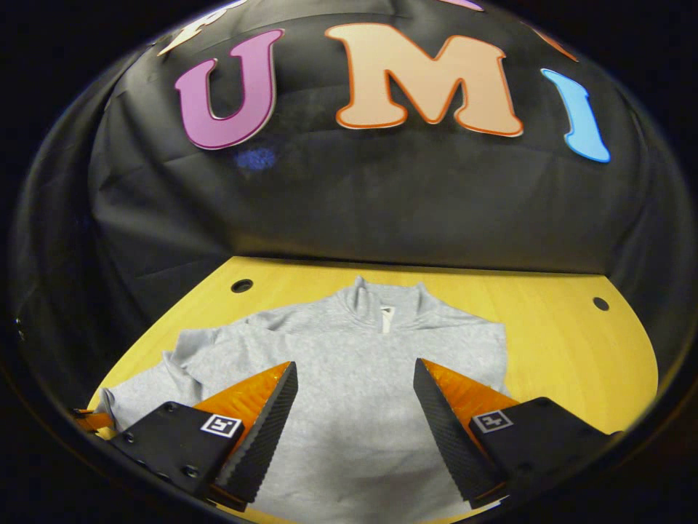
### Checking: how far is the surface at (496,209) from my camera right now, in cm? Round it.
40 centimeters.

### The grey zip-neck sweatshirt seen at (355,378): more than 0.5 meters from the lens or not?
No.

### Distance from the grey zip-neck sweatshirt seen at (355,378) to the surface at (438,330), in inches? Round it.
6 inches.

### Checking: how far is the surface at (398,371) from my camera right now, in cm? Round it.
27 centimeters.

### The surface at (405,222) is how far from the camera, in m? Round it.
0.45 meters.

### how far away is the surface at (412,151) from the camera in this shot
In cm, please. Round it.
37 centimeters.

